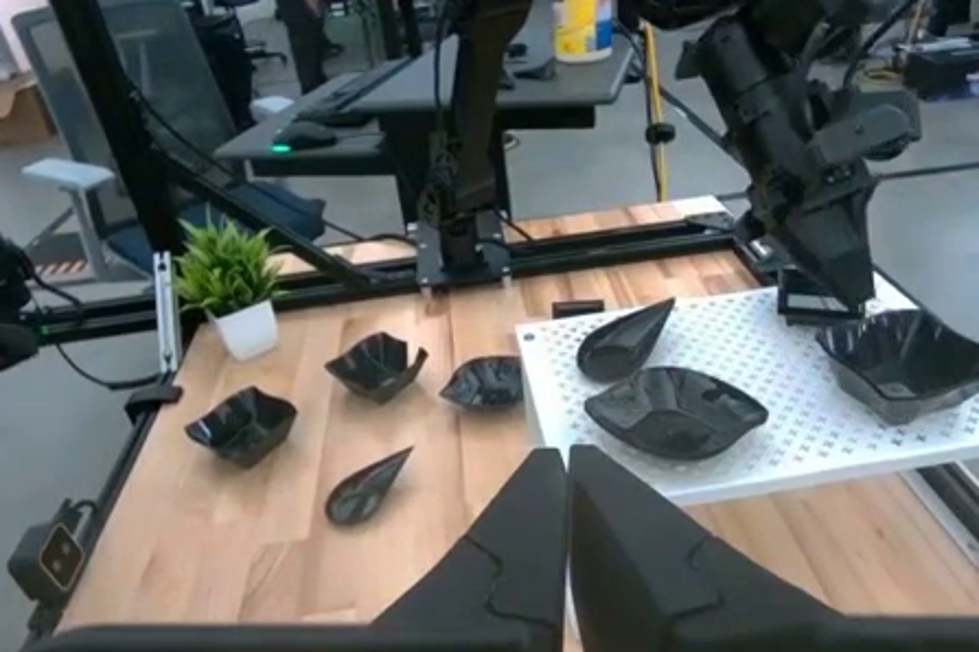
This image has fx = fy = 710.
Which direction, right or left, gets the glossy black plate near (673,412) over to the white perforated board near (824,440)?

right

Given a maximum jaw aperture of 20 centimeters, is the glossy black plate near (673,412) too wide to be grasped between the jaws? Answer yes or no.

no

